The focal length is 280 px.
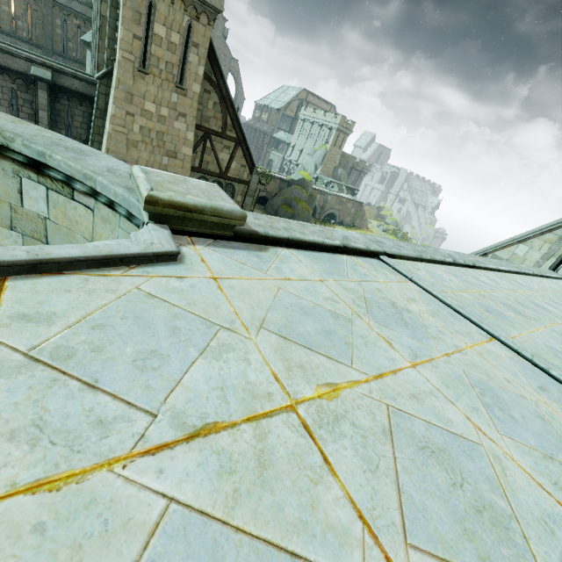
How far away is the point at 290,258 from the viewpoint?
329 cm

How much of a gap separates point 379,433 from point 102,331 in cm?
157

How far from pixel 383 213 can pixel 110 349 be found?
74907 millimetres

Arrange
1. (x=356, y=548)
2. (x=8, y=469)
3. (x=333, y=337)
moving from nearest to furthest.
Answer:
(x=8, y=469) < (x=356, y=548) < (x=333, y=337)

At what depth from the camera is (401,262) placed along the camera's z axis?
489 centimetres

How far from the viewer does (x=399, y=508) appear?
1.21 m

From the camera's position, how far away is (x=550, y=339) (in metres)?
4.06

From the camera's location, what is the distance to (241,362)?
1.62m

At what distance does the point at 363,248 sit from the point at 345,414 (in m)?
3.18

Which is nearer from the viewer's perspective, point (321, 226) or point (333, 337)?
point (333, 337)

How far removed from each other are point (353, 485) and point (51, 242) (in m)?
4.48

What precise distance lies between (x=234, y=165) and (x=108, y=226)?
17232mm

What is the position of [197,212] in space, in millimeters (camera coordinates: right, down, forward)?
(-786, -638, 2633)

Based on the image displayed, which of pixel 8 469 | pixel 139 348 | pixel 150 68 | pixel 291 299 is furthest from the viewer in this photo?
pixel 150 68

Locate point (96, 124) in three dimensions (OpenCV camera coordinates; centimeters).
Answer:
(-906, -768, 1377)

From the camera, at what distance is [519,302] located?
5488 millimetres

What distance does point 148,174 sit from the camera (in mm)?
2785

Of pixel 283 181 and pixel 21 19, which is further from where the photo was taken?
pixel 283 181

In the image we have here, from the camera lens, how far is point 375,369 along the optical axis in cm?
202

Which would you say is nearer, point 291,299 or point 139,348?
point 139,348

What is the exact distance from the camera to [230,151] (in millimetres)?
18297

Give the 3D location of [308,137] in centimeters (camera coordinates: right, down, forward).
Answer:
(591, -3066, 6000)

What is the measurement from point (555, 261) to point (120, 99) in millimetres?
22176
